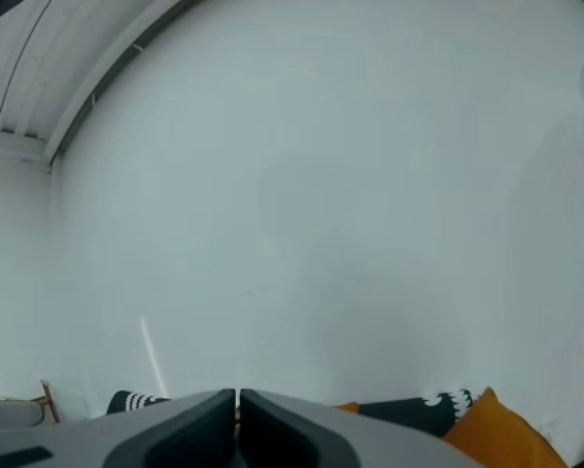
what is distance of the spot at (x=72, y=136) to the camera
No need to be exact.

around 126 cm

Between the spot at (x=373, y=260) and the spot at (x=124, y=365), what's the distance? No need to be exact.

around 124 cm

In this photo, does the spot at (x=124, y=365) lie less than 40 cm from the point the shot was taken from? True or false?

false

